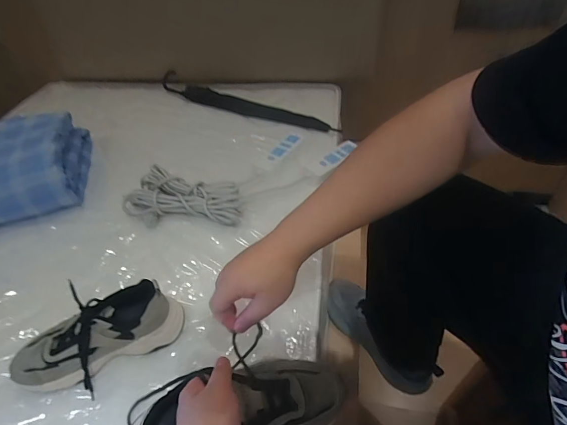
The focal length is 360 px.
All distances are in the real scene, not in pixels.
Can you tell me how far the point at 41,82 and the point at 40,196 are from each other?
0.818m

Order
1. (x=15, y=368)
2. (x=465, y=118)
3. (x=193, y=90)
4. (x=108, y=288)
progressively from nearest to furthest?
1. (x=465, y=118)
2. (x=15, y=368)
3. (x=108, y=288)
4. (x=193, y=90)

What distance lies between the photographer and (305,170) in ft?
2.879

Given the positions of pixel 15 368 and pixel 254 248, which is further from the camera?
pixel 15 368

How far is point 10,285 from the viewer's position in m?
0.674

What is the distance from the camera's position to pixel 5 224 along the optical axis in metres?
0.783

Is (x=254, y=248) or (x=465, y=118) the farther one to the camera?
(x=254, y=248)

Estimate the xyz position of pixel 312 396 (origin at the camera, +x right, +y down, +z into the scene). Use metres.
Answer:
(0.034, 0.232, 0.469)

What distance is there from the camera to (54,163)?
2.515 feet

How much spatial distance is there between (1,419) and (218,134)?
30.24 inches

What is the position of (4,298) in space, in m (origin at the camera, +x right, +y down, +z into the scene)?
(-0.532, 0.164, 0.650)

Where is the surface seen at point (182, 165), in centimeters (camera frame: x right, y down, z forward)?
(-26.0, -12.0, 90.7)

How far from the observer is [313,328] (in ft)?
2.142

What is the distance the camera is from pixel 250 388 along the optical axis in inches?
16.52

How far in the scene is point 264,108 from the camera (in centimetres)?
109.0

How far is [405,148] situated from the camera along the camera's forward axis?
0.361 metres

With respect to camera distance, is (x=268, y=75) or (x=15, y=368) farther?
(x=268, y=75)

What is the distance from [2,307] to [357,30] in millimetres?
1279

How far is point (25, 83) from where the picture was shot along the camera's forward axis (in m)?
1.291

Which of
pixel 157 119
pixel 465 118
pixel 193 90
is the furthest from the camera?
pixel 193 90

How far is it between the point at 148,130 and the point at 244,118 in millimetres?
288

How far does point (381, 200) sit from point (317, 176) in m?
0.475

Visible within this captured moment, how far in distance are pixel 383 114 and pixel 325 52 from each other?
2.108 feet
